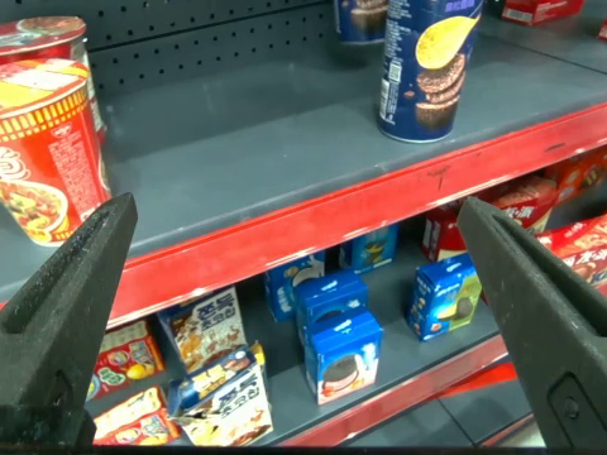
Seen from the camera, the point at column 553, row 362 lies at a depth of 8.9 cm.
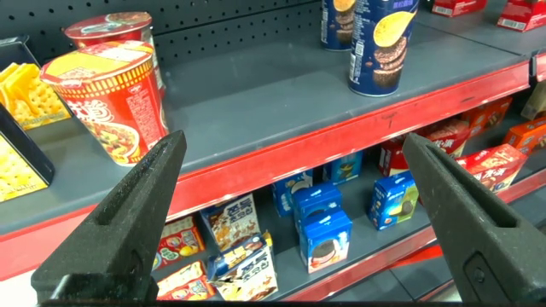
Seen from the camera, the point at column 192, row 240 lies at a depth of 61.8 cm.
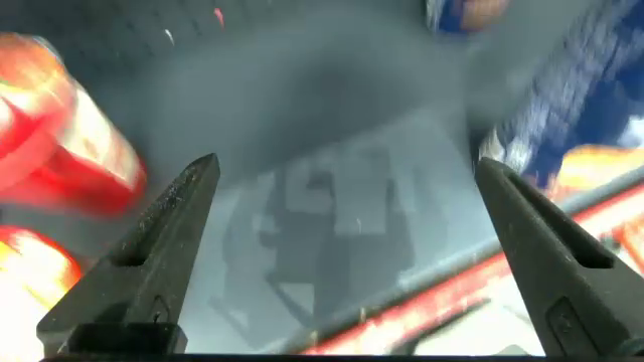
Seen from the camera, the point at column 73, row 54 lies at a depth of 27.3 cm.
